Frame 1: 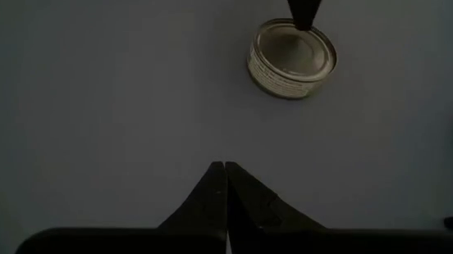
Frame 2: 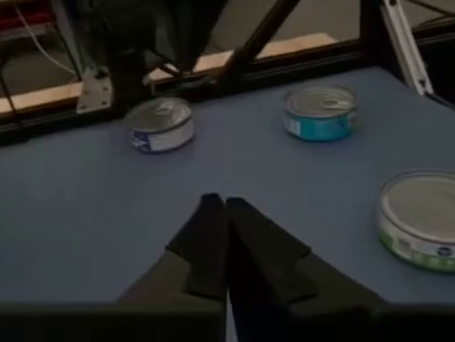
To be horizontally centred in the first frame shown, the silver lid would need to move left.
